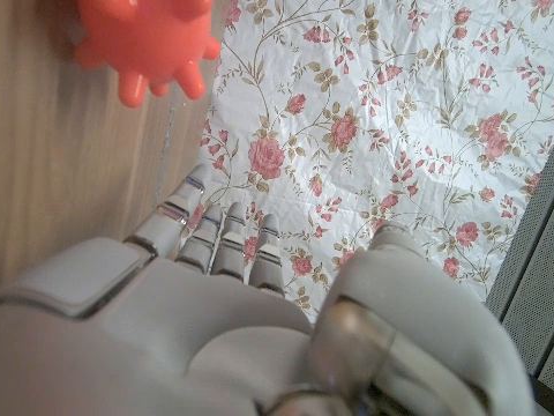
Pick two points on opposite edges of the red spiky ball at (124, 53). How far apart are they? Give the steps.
True span ≈ 6.1 cm
Edge pixels: (74, 53), (218, 53)
Apparent span = 218 - 74 = 144 px
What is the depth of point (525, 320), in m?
1.17
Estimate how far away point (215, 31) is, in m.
0.40
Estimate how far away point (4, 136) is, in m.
0.09
